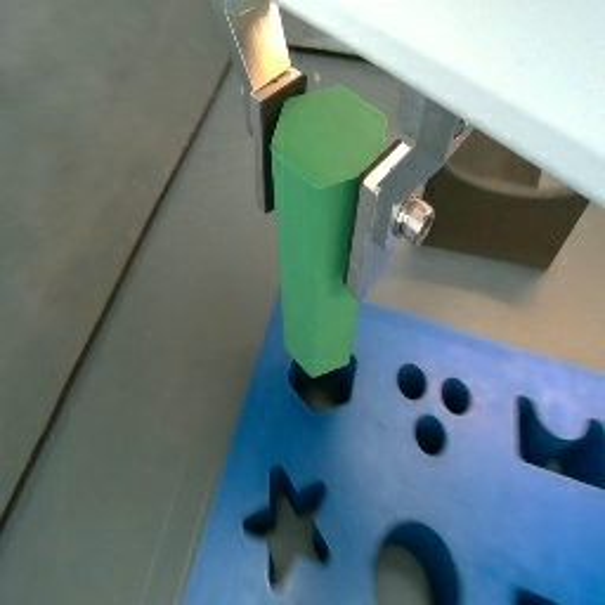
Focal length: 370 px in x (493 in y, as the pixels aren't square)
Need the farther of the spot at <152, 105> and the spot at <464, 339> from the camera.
spot at <152, 105>
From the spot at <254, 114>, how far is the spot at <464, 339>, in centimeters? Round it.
17
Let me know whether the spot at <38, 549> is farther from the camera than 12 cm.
yep
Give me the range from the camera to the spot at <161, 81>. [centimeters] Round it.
39
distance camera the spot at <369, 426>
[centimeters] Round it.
21
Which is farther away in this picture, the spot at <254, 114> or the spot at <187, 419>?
spot at <187, 419>
